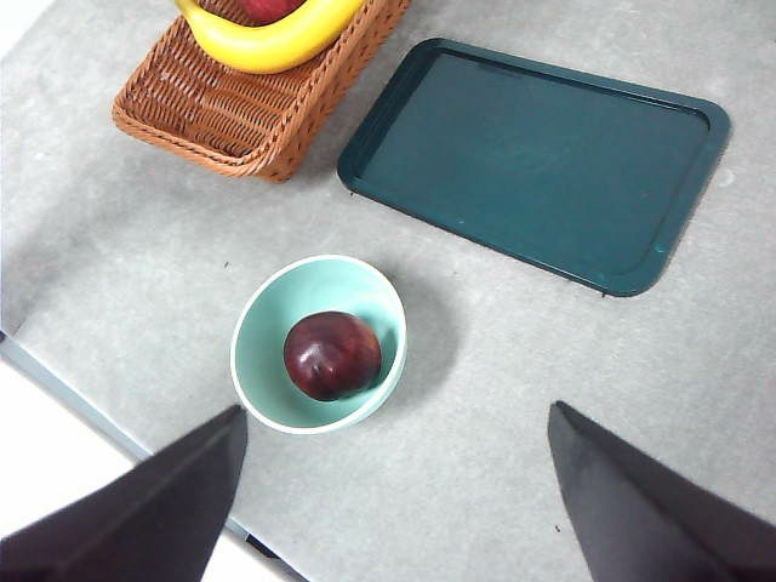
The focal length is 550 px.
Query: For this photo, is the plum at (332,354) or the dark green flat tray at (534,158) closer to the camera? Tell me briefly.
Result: the plum
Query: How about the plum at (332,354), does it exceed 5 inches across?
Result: No.
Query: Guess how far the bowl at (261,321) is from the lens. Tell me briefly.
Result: Depth: 15 inches.
